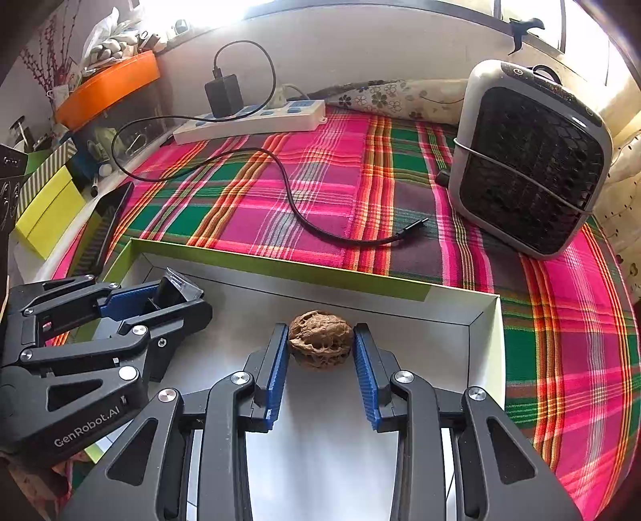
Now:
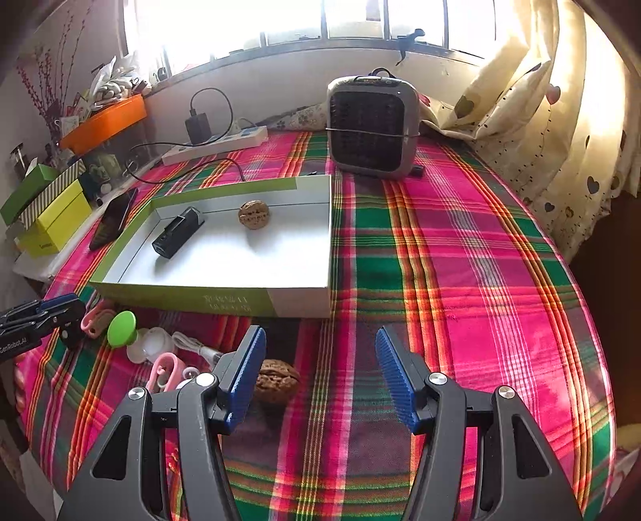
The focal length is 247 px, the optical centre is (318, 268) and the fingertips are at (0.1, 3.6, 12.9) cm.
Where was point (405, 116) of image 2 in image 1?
[599, 180]
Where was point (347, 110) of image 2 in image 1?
[507, 128]
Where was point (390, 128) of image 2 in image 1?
[568, 189]
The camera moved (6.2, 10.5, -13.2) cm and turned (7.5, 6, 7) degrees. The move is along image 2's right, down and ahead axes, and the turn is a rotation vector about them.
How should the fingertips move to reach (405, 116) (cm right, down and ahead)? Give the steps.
In image 1: (599, 180)
Lens distortion: too large to triangulate
Depth ≈ 22.2 cm
Right of the camera ≈ 9.5 cm
Down from the camera ≈ -16.8 cm
From the fingertips = (right, down, depth) − fingertips = (9.5, -16.8, 22.2) − (0.1, 3.6, 12.9) = (9.4, -20.4, 9.3) cm
Between the fingers? no
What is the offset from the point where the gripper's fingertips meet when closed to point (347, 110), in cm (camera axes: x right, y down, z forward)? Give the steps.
In image 1: (507, 128)
Lens distortion: too large to triangulate
Depth ≈ 25.0 cm
Right of the camera ≈ 3.5 cm
Down from the camera ≈ -18.9 cm
From the fingertips = (right, down, depth) − fingertips = (3.5, -18.9, 25.0) − (0.1, 3.6, 12.9) = (3.4, -22.5, 12.1) cm
Between the fingers? no
